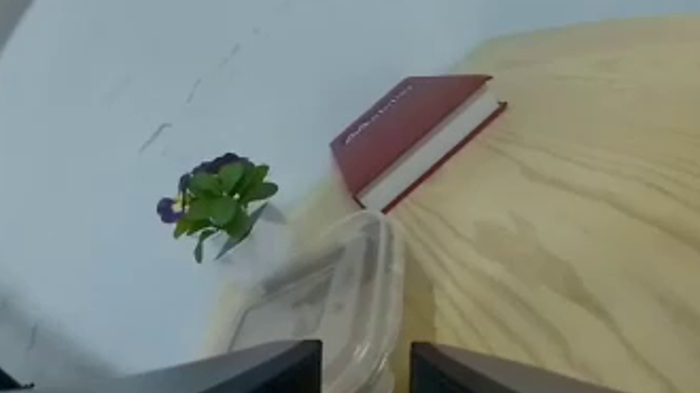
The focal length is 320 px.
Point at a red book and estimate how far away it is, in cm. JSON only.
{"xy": [421, 122], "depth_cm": 30.9}
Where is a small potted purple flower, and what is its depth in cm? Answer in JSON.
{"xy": [219, 196], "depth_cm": 26.8}
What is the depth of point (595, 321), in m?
0.112
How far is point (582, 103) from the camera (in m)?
0.218
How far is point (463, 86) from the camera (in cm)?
30.7
